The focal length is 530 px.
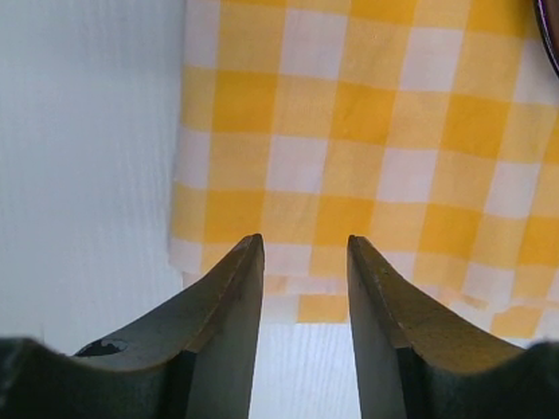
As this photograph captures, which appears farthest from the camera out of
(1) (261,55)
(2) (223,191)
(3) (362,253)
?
(2) (223,191)

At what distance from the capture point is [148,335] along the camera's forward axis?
81mm

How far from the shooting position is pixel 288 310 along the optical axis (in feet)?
0.853

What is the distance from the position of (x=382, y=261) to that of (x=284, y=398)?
0.647ft

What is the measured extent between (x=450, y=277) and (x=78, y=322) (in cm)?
18.6

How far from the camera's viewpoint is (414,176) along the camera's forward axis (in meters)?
0.230

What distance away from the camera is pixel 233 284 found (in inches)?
4.17

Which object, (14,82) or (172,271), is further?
(172,271)

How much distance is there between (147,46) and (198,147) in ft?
0.149

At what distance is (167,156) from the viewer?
233 millimetres

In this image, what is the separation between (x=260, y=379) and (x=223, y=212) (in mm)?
105

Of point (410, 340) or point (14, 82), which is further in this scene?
point (14, 82)

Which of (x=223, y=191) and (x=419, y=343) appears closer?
(x=419, y=343)

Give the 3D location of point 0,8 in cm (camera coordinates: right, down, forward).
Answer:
(-10.9, -7.9, 20.8)

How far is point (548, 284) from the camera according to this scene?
25.1 cm

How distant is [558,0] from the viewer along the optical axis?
0.623ft

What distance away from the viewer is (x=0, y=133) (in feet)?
0.755

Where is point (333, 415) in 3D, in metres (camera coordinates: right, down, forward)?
(0.031, 0.115, 0.298)

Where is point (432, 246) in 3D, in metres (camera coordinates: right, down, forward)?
(0.071, 0.017, 0.244)

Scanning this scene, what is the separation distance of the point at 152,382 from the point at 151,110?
0.192 metres

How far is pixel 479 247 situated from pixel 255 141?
0.375ft

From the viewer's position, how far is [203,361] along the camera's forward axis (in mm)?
66

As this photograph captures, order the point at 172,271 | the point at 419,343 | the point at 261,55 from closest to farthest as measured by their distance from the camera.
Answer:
the point at 419,343 → the point at 261,55 → the point at 172,271
